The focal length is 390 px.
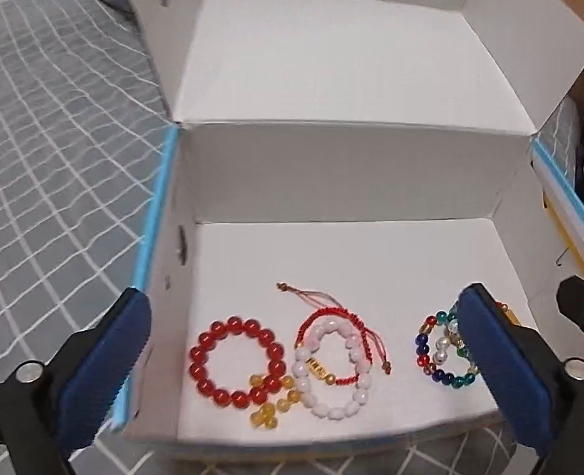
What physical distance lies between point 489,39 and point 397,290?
12.16 inches

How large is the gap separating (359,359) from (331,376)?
0.086 ft

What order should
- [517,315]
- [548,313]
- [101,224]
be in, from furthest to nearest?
[101,224] > [517,315] > [548,313]

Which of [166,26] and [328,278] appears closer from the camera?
[166,26]

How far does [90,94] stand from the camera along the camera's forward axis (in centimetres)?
53.4

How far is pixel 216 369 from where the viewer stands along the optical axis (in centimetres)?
28.0

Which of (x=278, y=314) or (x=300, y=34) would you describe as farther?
(x=300, y=34)

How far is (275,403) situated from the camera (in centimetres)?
26.6

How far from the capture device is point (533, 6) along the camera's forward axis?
27.8cm

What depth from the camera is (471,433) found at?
10.03 inches

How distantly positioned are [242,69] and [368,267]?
0.693ft

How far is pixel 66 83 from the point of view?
55.5 centimetres

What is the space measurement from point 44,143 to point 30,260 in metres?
0.222

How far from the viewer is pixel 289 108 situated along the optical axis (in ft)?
0.961

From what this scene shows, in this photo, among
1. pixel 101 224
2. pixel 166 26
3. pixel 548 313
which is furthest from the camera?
pixel 101 224

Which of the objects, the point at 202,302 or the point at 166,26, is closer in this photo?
the point at 166,26

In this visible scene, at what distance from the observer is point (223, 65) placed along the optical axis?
0.314 metres

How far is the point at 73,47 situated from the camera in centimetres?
64.7

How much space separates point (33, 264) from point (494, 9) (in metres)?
0.568

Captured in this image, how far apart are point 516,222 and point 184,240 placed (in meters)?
0.325

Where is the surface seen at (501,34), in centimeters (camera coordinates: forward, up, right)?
(34.1, 22.0, 23.7)

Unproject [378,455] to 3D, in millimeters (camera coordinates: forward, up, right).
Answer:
(241, -160, 60)

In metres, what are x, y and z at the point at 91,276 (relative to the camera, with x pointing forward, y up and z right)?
(0.313, -0.040, -0.180)
